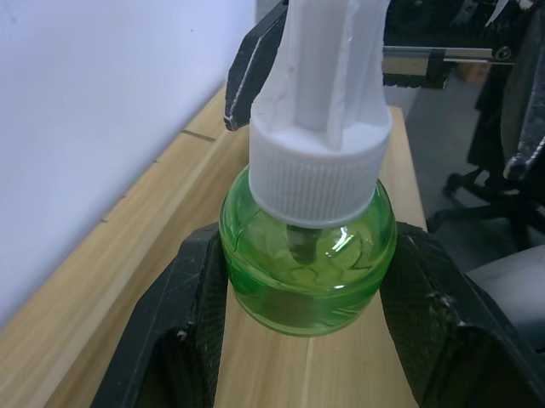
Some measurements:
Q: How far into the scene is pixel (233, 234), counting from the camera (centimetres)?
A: It's roughly 7.3 cm from the lens.
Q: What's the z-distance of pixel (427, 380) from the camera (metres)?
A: Looks like 0.064 m.
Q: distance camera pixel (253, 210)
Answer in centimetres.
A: Around 6.9 cm.
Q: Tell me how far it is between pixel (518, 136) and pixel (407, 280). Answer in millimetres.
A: Estimated: 48 mm.
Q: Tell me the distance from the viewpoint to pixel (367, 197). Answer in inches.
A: It's about 2.5 in away.
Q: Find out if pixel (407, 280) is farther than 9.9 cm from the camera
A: No.
